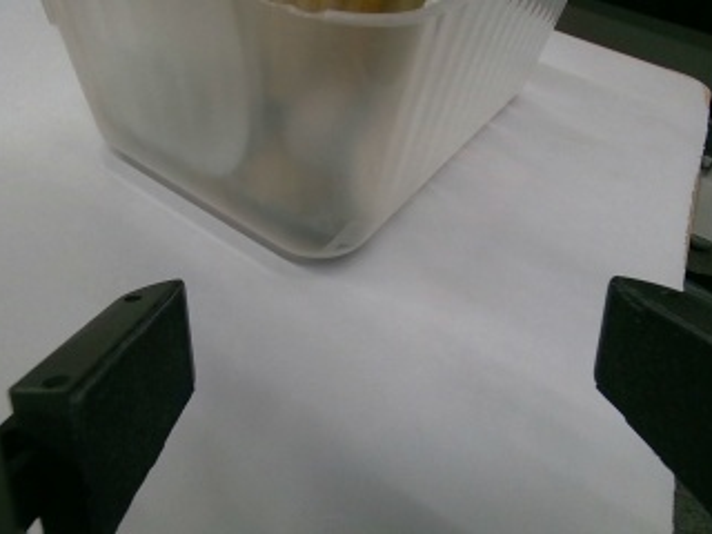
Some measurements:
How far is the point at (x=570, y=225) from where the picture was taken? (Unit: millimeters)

Maybe 223mm.

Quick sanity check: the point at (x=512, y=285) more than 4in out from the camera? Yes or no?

Yes

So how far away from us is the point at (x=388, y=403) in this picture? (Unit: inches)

Roughly 6in from the viewpoint.

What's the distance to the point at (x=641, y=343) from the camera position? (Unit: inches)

Approximately 3in.

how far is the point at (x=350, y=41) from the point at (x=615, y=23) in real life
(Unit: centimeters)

169cm or so.

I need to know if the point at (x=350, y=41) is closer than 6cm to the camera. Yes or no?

No

